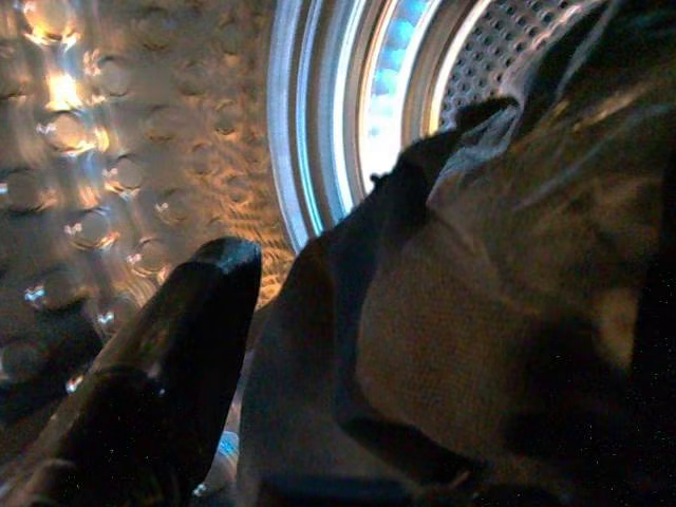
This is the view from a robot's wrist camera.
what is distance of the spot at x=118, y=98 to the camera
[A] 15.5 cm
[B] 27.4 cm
[B]

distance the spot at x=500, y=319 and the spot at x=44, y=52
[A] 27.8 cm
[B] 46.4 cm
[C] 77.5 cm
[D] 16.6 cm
[A]

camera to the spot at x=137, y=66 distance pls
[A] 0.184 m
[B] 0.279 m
[B]

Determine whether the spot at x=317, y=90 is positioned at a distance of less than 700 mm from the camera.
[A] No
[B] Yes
[B]

